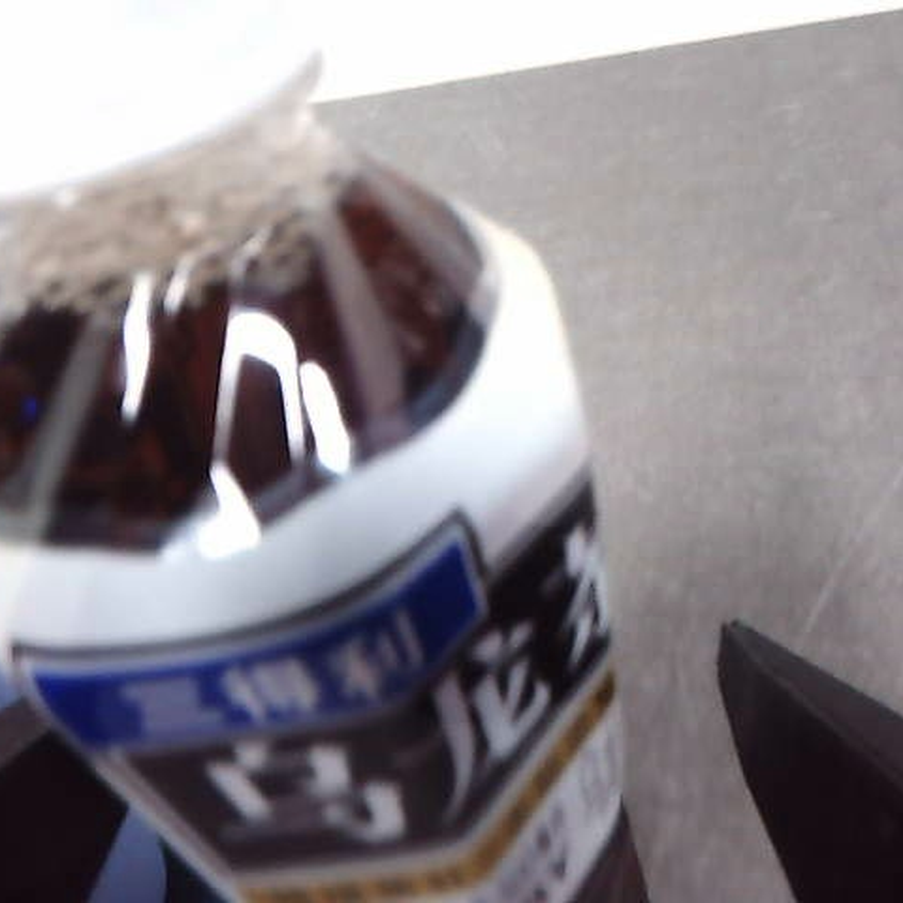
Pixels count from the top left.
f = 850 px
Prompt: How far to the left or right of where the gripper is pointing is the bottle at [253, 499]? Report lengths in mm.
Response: 14 mm to the left.

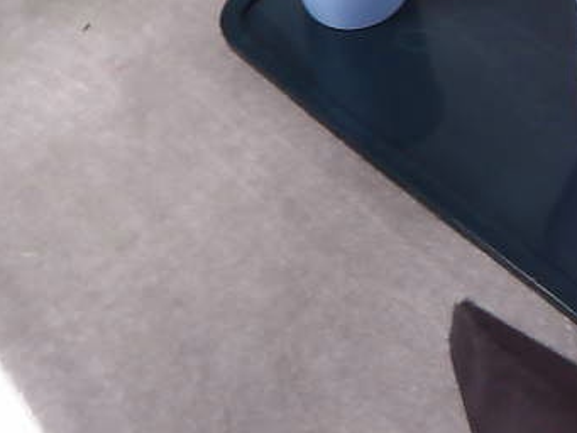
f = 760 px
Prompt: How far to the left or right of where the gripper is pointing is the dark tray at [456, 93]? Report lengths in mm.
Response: 123 mm to the right.

